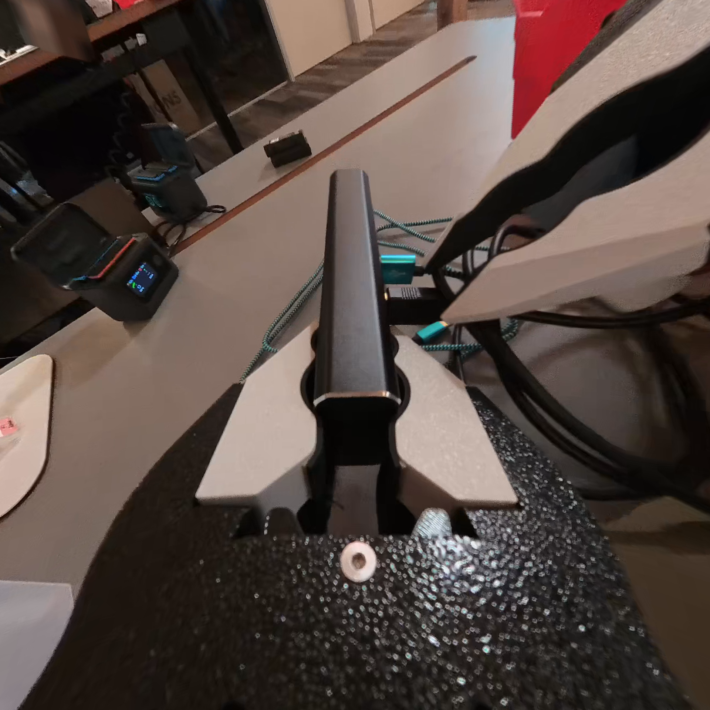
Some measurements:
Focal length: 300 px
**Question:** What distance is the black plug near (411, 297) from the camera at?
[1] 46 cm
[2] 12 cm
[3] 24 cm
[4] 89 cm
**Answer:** 2

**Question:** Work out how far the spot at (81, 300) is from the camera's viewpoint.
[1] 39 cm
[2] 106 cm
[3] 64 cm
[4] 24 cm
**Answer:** 1

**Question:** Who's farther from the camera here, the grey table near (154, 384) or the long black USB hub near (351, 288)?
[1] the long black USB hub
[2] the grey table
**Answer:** 2

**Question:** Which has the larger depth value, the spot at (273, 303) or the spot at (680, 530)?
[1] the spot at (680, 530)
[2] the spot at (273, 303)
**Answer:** 2

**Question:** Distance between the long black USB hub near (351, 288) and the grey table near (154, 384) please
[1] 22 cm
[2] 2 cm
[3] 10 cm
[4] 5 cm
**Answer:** 1

